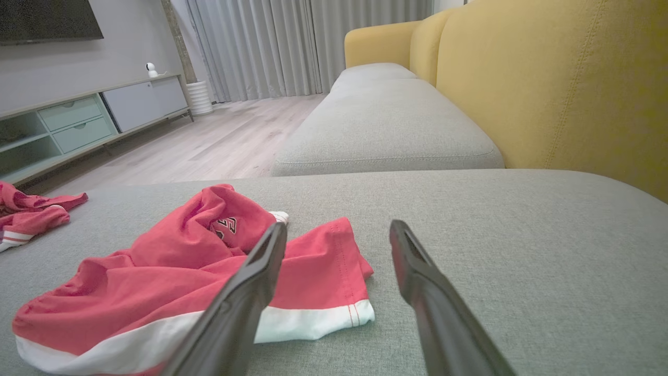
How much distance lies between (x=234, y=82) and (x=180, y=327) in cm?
415.1

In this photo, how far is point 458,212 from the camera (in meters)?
0.298

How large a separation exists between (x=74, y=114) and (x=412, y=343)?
2.513 meters

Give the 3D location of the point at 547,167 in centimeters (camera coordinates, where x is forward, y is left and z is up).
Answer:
(50.8, -43.0, 8.5)

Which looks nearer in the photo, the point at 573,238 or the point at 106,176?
the point at 573,238

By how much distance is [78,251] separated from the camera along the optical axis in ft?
1.030

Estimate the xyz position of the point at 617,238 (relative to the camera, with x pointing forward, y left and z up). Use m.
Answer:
(0.243, -0.281, -0.029)

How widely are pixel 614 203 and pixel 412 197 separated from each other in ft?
0.788

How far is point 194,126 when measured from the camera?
8.746 feet

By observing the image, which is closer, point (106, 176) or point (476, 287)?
point (476, 287)

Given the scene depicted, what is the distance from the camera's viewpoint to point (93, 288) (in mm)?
203

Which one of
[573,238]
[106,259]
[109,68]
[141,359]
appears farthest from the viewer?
[109,68]

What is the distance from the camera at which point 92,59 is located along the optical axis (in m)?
2.082

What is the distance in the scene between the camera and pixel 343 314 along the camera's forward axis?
0.625 ft

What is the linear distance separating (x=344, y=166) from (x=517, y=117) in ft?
1.318

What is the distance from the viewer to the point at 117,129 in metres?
2.005

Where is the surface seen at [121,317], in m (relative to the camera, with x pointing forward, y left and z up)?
(0.174, 0.148, -0.075)

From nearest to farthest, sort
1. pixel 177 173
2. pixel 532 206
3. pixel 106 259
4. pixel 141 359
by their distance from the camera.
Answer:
pixel 141 359 < pixel 106 259 < pixel 532 206 < pixel 177 173

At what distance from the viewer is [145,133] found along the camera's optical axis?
2667 mm

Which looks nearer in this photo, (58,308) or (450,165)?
(58,308)

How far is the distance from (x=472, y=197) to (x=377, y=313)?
0.692ft

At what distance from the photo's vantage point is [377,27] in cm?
245.5

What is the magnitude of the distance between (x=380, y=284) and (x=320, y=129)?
585mm
